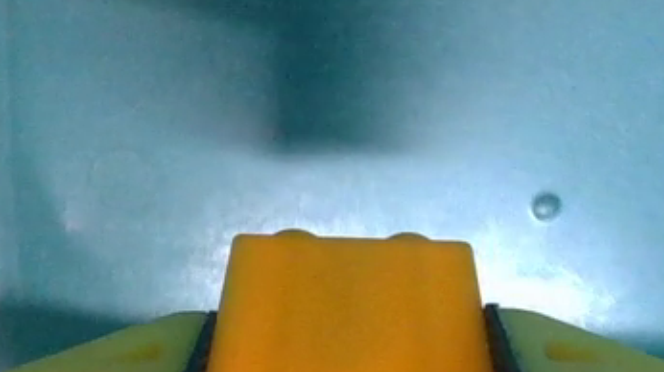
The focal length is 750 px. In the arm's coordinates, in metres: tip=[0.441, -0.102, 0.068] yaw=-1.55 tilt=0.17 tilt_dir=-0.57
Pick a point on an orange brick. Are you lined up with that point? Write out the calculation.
Orange brick: pixel (344, 357)
Going straight down, the gripper lands at: (349, 351)
Error right in the picture ≈ -0.002 m
Error up in the picture ≈ 0.007 m
Picture right, in the arm's axes = (cos(yaw), sin(yaw)) = (cos(-1.55), sin(-1.55)) = (0.021, -1.000)
Picture up, in the arm's axes = (-sin(yaw), cos(yaw)) = (1.000, 0.021)
Move = error right × picture right + error up × picture up = -0.002 × (0.021, -1.000) + 0.007 × (1.000, 0.021) = (0.007, 0.002) m
New position = tip + move = (0.441, -0.102) + (0.007, 0.002) = (0.448, -0.100) m
Distance to move = √(0.007² + 0.002²) = 0.007 m
Lined up (within 0.02 m)? 0.007 < 0.02, so yes
